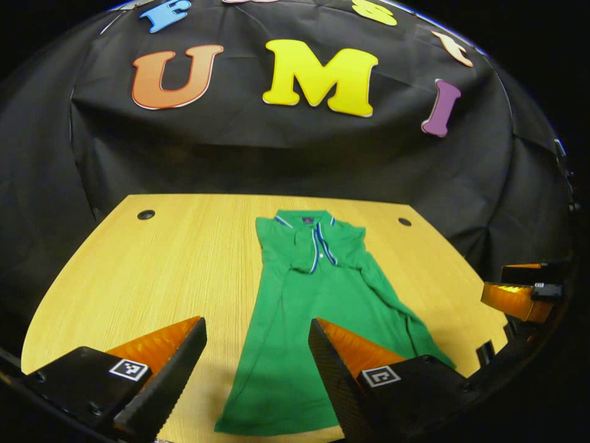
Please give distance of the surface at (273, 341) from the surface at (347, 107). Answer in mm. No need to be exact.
Around 641mm.
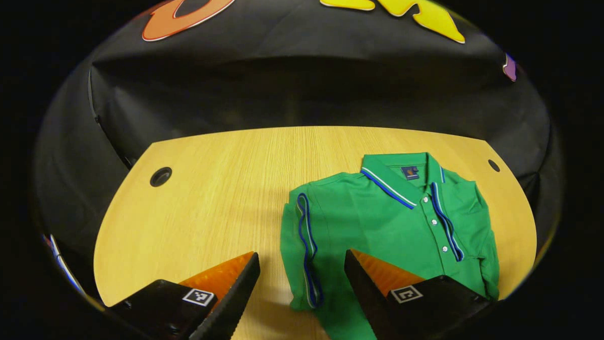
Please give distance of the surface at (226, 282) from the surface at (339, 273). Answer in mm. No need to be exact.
Around 116mm.
